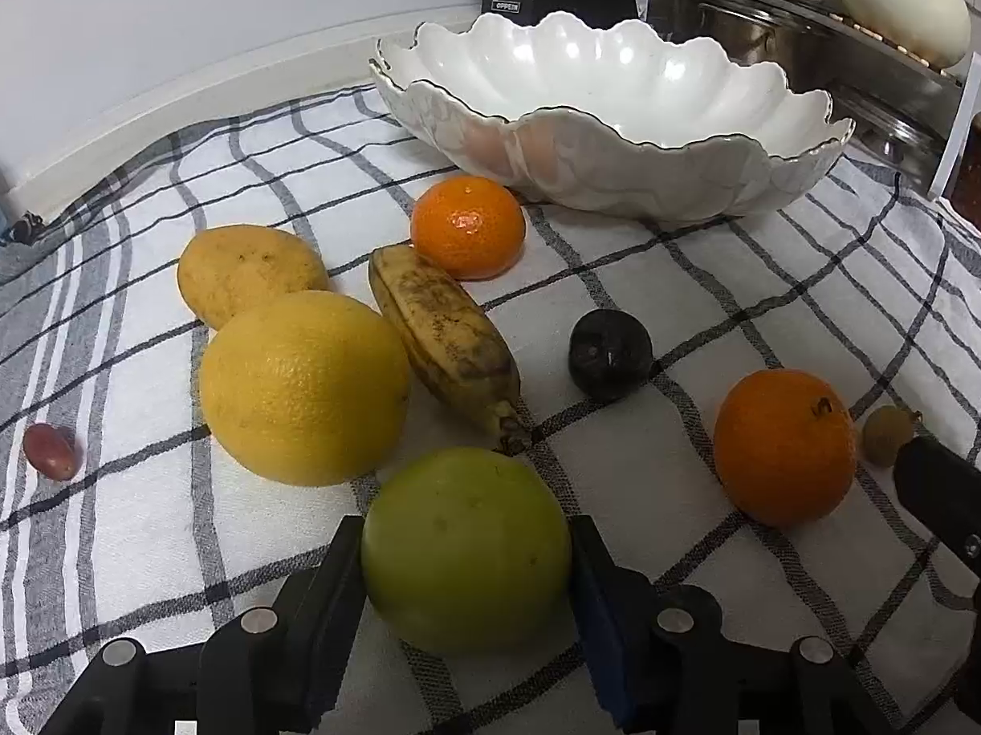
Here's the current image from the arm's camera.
Question: Set the gripper width for the green apple located at (x=466, y=550): how wide is it? I need it in centimetres.
Answer: 4.3 cm

Question: What's the distance between the checked cloth located at (x=713, y=307) and the white bowl located at (x=777, y=167)? I need it in centimetres.
Answer: 6.9 cm

